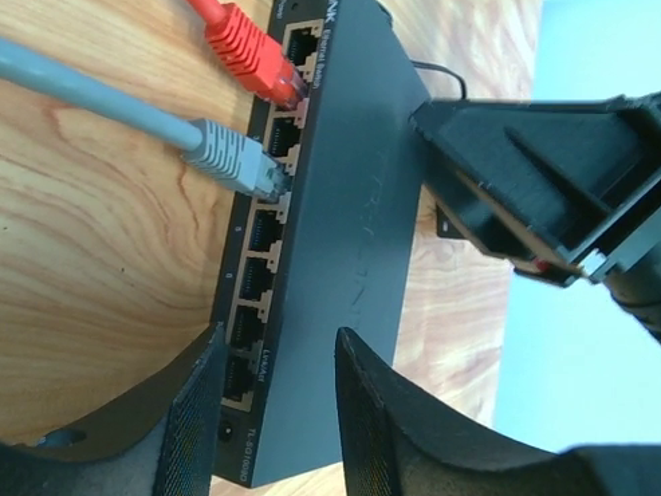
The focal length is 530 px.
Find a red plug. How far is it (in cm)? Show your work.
Position in the image: (248, 51)
Edges: (206, 39), (239, 10)
Size in pixels = sqrt((239 - 206)**2 + (39 - 10)**2) = 44 px
True size ~ 1.1 cm
Distance from the camera = focal length * true size / size in pixels = 530 * 1.1 / 44 = 13.2 cm
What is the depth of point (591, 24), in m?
0.636
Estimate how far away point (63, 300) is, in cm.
11.5
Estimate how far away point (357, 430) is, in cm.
10.6
